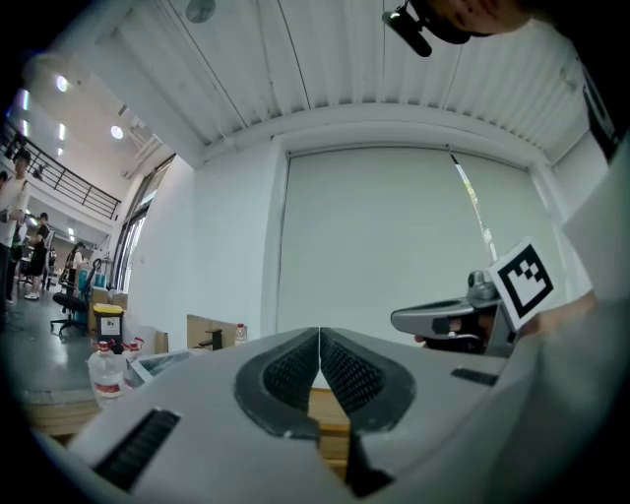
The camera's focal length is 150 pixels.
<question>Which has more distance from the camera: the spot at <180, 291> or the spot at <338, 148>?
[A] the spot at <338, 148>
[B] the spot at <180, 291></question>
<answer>A</answer>
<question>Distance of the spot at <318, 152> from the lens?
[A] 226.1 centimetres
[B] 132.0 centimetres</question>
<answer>B</answer>
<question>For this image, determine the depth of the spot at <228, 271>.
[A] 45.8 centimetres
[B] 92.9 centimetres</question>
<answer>B</answer>
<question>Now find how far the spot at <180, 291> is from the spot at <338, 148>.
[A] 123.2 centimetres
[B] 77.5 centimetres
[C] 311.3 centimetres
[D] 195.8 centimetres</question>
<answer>D</answer>
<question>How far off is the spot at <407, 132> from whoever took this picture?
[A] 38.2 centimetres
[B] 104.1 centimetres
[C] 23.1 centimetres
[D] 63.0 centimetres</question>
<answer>B</answer>
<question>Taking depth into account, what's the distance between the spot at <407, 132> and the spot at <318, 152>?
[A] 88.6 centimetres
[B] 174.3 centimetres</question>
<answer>A</answer>
